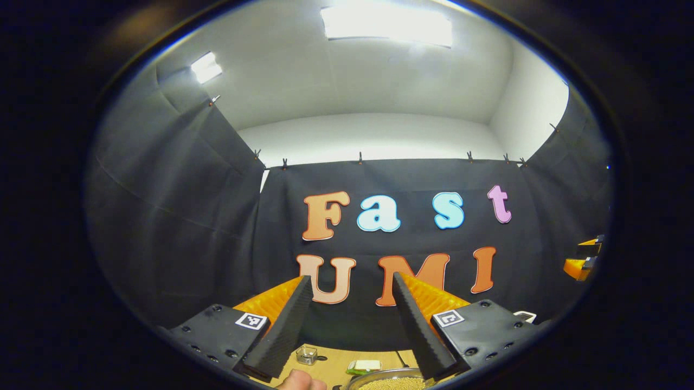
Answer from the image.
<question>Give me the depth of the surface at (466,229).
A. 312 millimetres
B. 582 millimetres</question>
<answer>B. 582 millimetres</answer>
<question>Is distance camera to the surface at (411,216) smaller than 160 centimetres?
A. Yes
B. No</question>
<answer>A. Yes</answer>
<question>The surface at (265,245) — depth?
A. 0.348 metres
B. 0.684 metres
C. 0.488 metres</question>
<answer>B. 0.684 metres</answer>
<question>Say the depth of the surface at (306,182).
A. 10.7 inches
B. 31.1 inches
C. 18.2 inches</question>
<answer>B. 31.1 inches</answer>
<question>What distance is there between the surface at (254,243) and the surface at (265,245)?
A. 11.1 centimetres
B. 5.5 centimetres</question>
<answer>B. 5.5 centimetres</answer>
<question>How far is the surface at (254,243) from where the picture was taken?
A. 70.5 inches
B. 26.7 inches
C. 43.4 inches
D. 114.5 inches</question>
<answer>B. 26.7 inches</answer>
